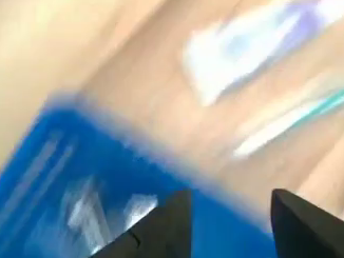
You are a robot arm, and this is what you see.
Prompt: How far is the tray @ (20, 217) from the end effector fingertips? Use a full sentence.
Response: The gap between the jaw tips and the tray @ (20, 217) is about 13.5 cm.

